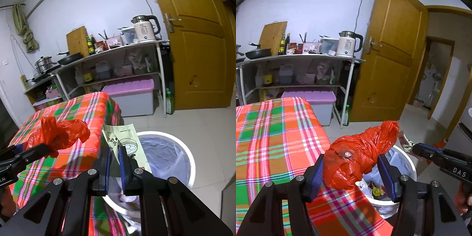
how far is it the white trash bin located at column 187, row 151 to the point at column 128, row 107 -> Around 91.5cm, point to point.
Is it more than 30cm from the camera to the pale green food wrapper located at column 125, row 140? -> No
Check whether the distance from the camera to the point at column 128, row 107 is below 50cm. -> No
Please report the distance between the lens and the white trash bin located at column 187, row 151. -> The white trash bin located at column 187, row 151 sits about 23.6cm away.
